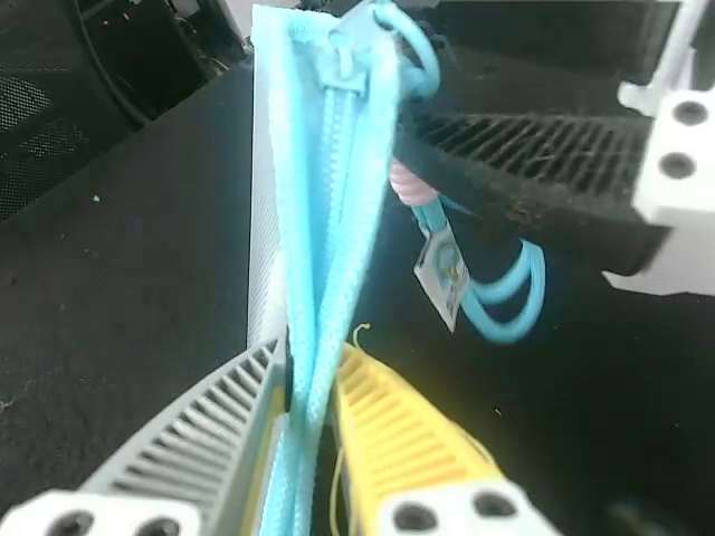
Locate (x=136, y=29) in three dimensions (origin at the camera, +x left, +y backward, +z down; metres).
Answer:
(0.245, -0.603, -0.274)

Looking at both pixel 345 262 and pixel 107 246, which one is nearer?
pixel 345 262

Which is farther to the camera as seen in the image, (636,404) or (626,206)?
(636,404)

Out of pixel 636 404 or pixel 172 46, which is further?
pixel 172 46

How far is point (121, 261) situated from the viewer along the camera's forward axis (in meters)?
0.379

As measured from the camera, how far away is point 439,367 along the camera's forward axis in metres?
0.268

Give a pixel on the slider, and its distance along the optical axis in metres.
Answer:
(339,69), 0.103 metres

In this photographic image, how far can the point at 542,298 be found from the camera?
26.5 centimetres

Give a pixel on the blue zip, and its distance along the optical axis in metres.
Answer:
(336,223), 0.119 metres

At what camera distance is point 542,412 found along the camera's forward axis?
24.3cm

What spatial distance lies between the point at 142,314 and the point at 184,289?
3.4cm

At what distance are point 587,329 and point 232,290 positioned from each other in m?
0.210

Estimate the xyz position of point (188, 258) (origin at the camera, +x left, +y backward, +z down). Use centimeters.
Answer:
(11.1, -36.0, -0.2)

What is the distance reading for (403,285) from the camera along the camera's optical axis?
0.980 ft

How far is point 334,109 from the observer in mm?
104

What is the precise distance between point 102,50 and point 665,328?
61.1cm

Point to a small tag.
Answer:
(444, 274)

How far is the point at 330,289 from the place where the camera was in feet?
0.387

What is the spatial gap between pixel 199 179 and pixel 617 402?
317 millimetres

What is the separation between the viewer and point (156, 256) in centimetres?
37.1
